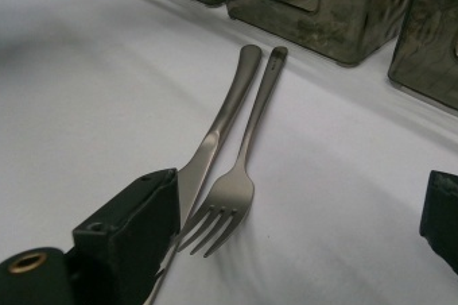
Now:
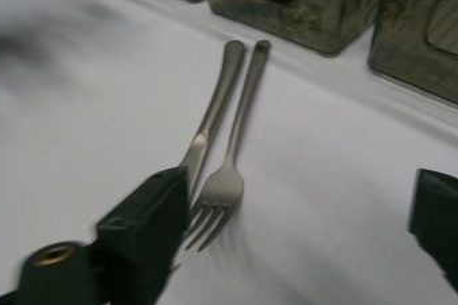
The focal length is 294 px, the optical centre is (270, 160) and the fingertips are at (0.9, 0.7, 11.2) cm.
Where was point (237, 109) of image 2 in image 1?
[251, 112]
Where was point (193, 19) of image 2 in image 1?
[210, 22]
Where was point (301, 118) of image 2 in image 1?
[317, 125]
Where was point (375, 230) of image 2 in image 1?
[393, 246]
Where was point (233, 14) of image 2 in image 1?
[251, 19]
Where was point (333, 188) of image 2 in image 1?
[349, 199]
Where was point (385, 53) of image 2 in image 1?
[408, 65]
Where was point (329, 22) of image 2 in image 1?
[350, 32]
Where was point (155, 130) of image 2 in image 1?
[164, 127]
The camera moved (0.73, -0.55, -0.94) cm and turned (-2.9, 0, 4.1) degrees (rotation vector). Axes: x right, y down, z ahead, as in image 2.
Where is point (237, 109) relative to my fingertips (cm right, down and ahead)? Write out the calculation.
In image 1: (251, 112)
Lens distortion: small
Corrected for the turn = (251, 112) rotated by (2.9, 0, -4.1) degrees = (247, 98)
Parallax in y = 98 - 109 = -11 px
Pixels from centre = 98 - 160 = -62 px
Depth = (focal length * move down - pixels from centre * move ahead) / parallax = (294 * (-0.55) - (-62) * (-0.94)) / (-11) = (-161.7 - 58.28) / (-11) = -219.98 / (-11) = 20.0 cm
Right of the camera = (x - centre x) * depth / focal length = (237 - 270) * 20.0 / 294 = -2.2 cm
Down from the camera = (y - centre y) * depth / focal length = (109 - 160) * 20.0 / 294 = -3.5 cm
Offset = (right, down, depth) - fingertips = (-2.2, -3.5, 20.0) - (0.9, 0.7, 11.2) = (-3.1, -4.2, 8.8) cm
If I closed now, would that point be between the fingertips? no
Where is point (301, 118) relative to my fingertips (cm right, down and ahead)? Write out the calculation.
In image 1: (317, 125)
Lens distortion: small
Corrected for the turn = (317, 125) rotated by (2.9, 0, -4.1) degrees = (314, 107)
Parallax in x = 314 - 301 = 13 px
Pixels from centre = 314 - 270 = 44 px
Depth = (focal length * move right - pixels from centre * move ahead) / parallax = (294 * 0.73 - 44 * (-0.94)) / 13 = (214.62 - (-41.36)) / 13 = 255.98 / 13 = 19.7 cm
Right of the camera = (x - centre x) * depth / focal length = (301 - 270) * 19.7 / 294 = 2.1 cm
Down from the camera = (y - centre y) * depth / focal length = (118 - 160) * 19.7 / 294 = -2.8 cm
Offset = (right, down, depth) - fingertips = (2.1, -2.8, 19.7) - (0.9, 0.7, 11.2) = (1.2, -3.5, 8.5) cm
If I closed now, would that point be between the fingertips? no
